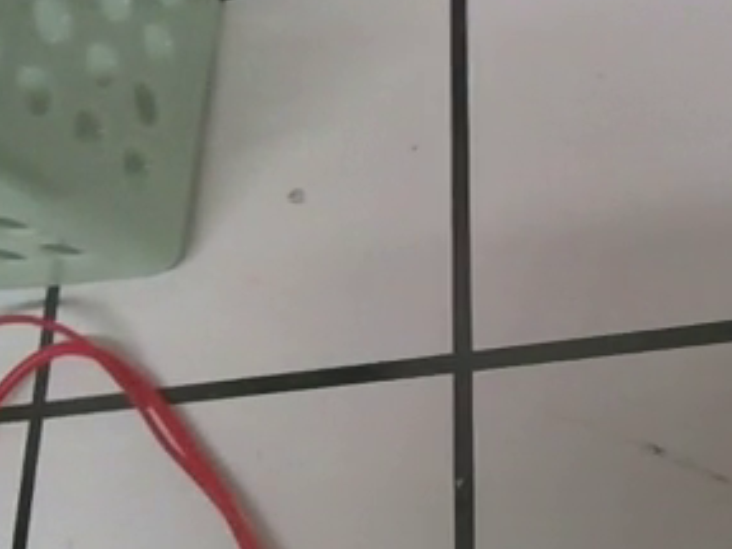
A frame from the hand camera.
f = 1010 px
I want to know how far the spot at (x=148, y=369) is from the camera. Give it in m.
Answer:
0.218
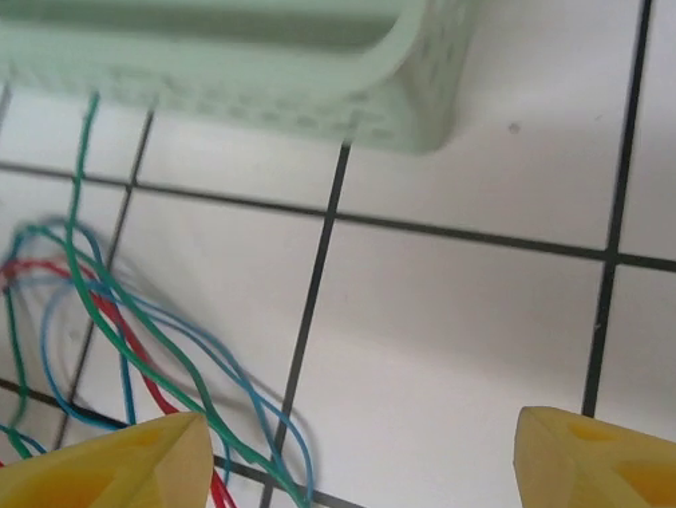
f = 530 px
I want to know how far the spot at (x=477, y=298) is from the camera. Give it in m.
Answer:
0.180
